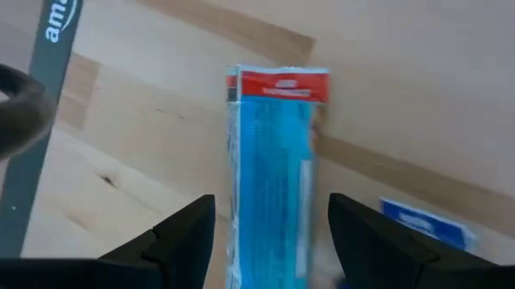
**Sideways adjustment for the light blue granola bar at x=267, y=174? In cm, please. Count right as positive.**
-0.3

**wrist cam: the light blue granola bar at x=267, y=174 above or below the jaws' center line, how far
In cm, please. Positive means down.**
-1.4

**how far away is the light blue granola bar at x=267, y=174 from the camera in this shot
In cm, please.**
10.6

